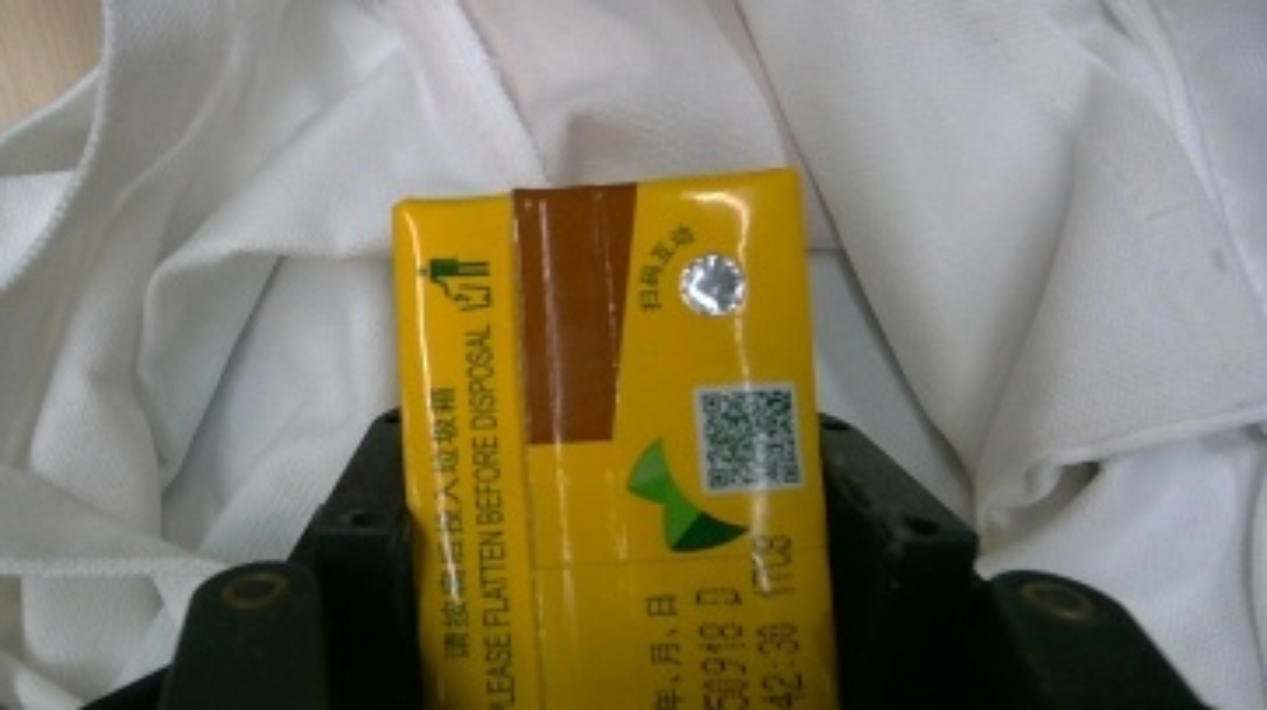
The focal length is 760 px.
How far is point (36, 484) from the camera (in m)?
0.14
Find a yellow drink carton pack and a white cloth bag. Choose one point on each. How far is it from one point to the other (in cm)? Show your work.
Yellow drink carton pack: pixel (610, 438), depth ≈ 7.5 cm
White cloth bag: pixel (120, 358), depth ≈ 14.3 cm
Difference in the image plane ≈ 8.6 cm
Depth difference = 14.3 − 7.5 = 6.8 cm
Total distance = √(difference in the image plane² + depth difference²) = √(8.6² + 6.8²) = 11.0 cm
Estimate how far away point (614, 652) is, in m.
0.07
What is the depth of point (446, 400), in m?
0.08
